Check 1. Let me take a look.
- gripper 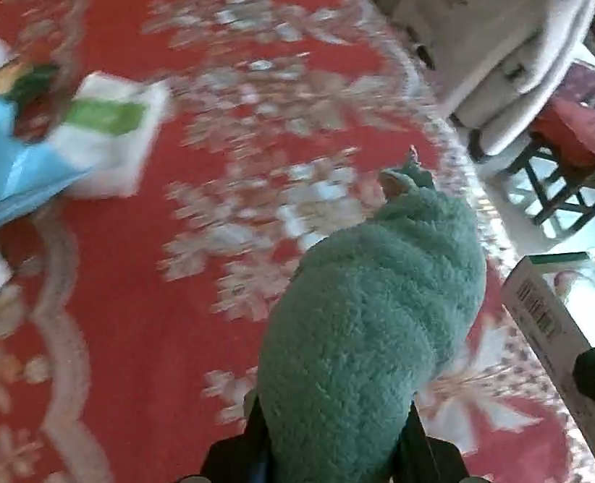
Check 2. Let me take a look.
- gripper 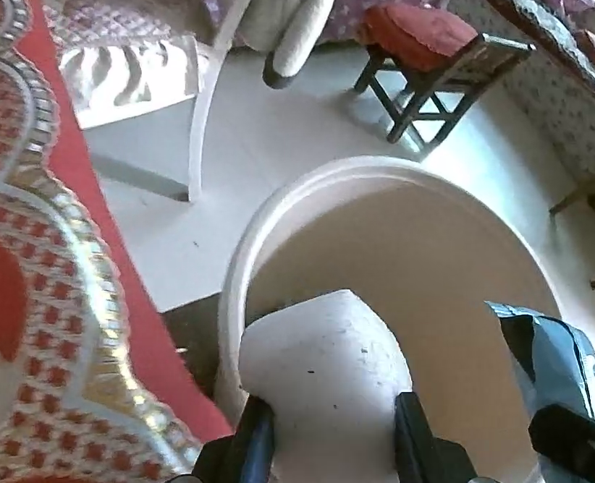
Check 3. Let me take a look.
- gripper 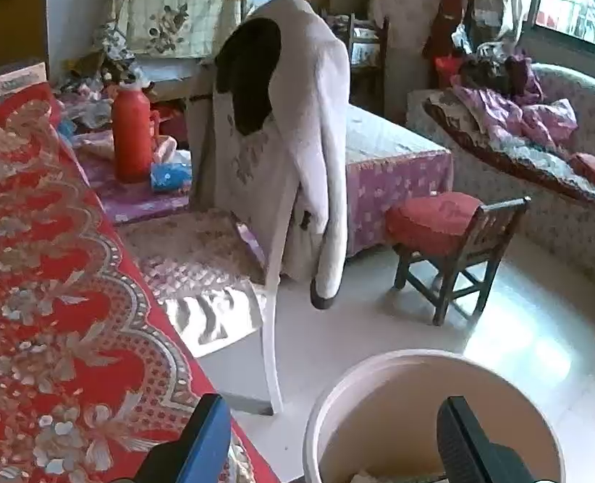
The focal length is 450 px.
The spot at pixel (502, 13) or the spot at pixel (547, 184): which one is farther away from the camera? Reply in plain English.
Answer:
Of the spot at pixel (502, 13) and the spot at pixel (547, 184), the camera is farther from the spot at pixel (502, 13).
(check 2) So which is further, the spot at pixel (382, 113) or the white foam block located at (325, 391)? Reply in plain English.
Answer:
Comparing the white foam block located at (325, 391) and the spot at pixel (382, 113), the more distant object is the spot at pixel (382, 113).
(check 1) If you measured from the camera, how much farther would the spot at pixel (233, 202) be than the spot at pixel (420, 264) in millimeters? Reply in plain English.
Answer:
Taking the spot at pixel (420, 264) as the reference, the spot at pixel (233, 202) is farther away by 127 mm.
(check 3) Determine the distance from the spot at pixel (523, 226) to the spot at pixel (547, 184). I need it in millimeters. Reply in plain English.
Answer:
The estimated distance from the spot at pixel (547, 184) to the spot at pixel (523, 226) is 294 mm.
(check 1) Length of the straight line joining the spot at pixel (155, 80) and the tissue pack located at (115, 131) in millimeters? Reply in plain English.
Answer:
The straight-line distance between the spot at pixel (155, 80) and the tissue pack located at (115, 131) is 70 mm.
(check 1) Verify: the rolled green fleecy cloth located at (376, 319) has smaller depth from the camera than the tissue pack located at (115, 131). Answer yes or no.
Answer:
Yes
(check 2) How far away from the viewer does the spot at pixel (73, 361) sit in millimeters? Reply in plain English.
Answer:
The spot at pixel (73, 361) has a depth from the camera of 144 mm.
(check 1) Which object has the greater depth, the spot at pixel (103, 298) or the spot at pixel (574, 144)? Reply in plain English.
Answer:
For the spot at pixel (103, 298) versus the spot at pixel (574, 144), the deeper object is the spot at pixel (574, 144).
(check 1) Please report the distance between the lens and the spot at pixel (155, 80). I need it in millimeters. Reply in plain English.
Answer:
The range from the camera to the spot at pixel (155, 80) is 270 mm.
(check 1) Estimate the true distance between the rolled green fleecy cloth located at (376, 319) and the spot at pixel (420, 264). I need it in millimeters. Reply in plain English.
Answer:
The straight-line distance between the rolled green fleecy cloth located at (376, 319) and the spot at pixel (420, 264) is 19 mm.
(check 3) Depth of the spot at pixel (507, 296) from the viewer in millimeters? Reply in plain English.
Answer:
The distance between the camera and the spot at pixel (507, 296) comes out to 1730 mm.
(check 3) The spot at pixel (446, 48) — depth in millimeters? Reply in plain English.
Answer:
The distance between the lens and the spot at pixel (446, 48) is 2894 mm.
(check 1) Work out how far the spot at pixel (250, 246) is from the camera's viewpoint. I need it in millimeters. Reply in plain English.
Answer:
The picture puts the spot at pixel (250, 246) at a depth of 221 mm.
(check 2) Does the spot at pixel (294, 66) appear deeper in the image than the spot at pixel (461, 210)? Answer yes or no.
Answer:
Yes
